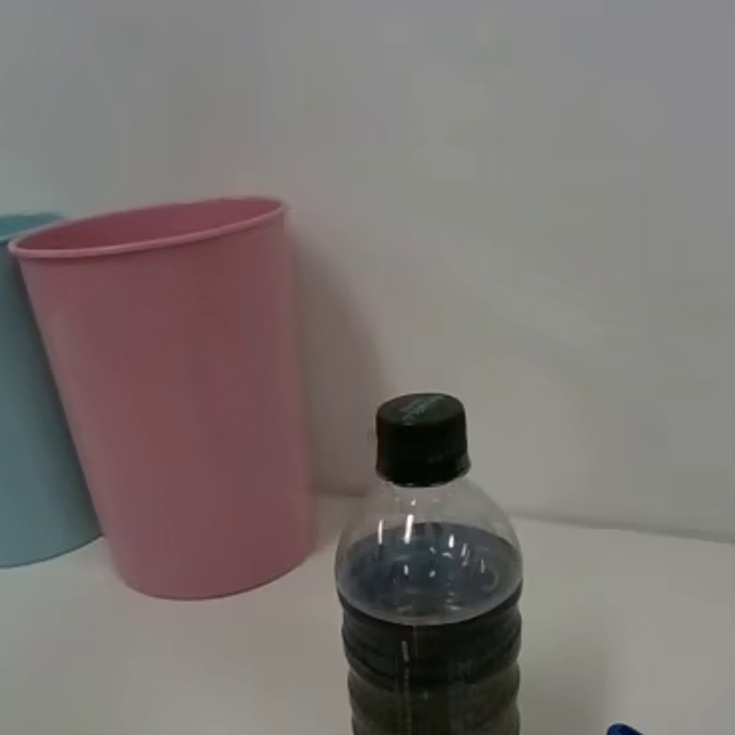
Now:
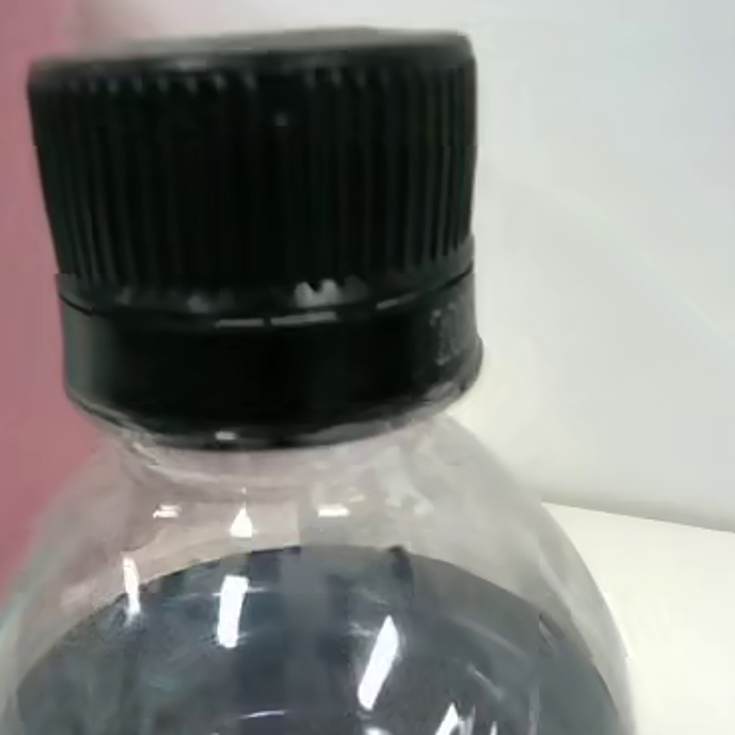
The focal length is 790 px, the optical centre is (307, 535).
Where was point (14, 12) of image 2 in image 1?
[269, 285]
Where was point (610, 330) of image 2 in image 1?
[604, 416]
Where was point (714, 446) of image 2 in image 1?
[679, 484]
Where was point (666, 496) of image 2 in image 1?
[654, 517]
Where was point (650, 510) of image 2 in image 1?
[645, 527]
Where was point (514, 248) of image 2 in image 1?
[541, 371]
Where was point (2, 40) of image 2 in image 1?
[264, 300]
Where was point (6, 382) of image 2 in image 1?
[257, 462]
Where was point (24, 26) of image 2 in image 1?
[272, 290]
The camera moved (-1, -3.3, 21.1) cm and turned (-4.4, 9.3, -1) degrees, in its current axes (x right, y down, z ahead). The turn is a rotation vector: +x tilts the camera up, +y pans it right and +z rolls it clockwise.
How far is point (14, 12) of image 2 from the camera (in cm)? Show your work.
In image 1: (269, 285)
Lens distortion: too large to triangulate
Estimated depth ≈ 21.2 cm
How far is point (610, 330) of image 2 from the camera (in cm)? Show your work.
In image 1: (604, 416)
Lens distortion: small
Corrected for the turn = (604, 416) rotated by (4.4, -9.3, 1) degrees = (470, 364)
Shift in x = 470 − 610 = -140 px
Pixels from centre = 470 − 307 = 163 px
Depth = (focal length × move right − pixels from centre × move ahead) ÷ shift = (790 × (-1) − 163 × 21.1) ÷ (-140) = (-790 − 3439.3) ÷ (-140) = -4229.3 ÷ (-140) = 30.2 cm
